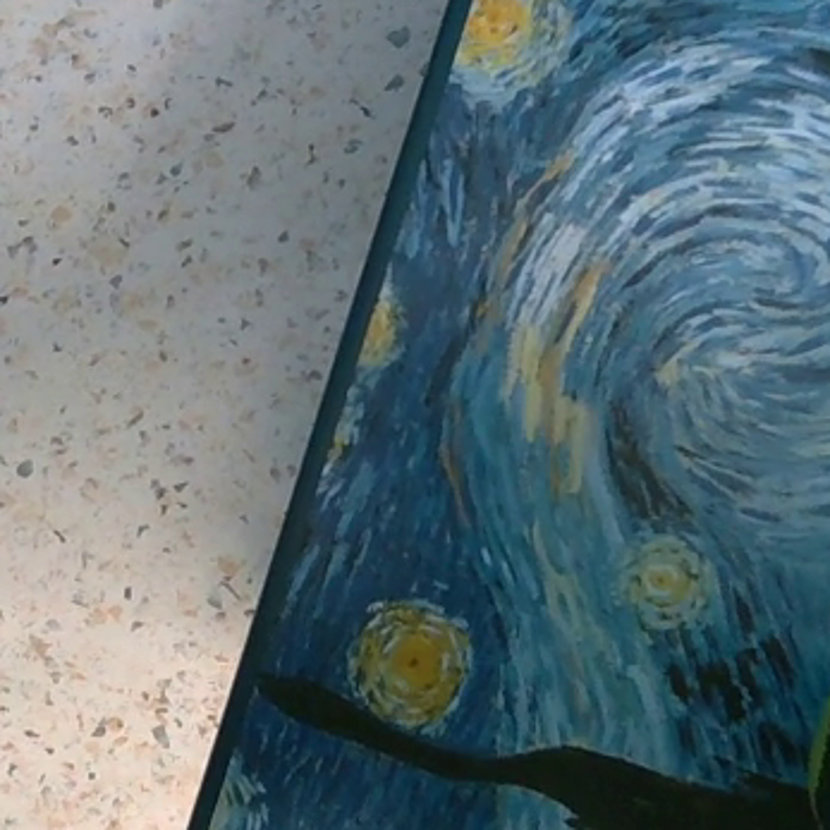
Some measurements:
From the lens, the box at (713,343) is about 0.094 m away.
Relative to where the jaws point in the wrist view, the box at (713,343) is 0.034 m up.
To be in line with the box at (713,343), the fingertips should slide 0.035 m right.
